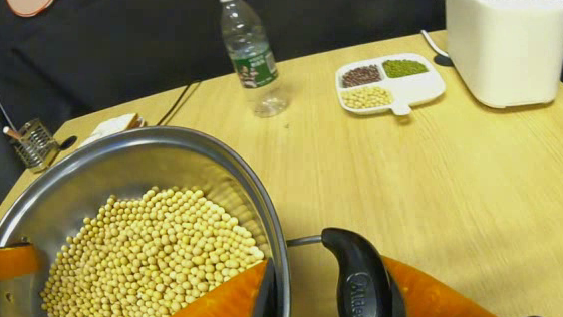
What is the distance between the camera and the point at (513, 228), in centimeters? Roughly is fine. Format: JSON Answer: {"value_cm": 23}
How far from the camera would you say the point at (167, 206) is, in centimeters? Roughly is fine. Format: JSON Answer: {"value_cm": 24}
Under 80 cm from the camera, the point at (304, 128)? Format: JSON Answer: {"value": true}
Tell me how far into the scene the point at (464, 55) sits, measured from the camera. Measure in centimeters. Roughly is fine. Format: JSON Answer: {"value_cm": 37}
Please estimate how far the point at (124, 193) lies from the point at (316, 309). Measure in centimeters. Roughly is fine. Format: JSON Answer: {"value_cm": 19}
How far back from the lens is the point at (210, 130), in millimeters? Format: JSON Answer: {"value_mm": 519}
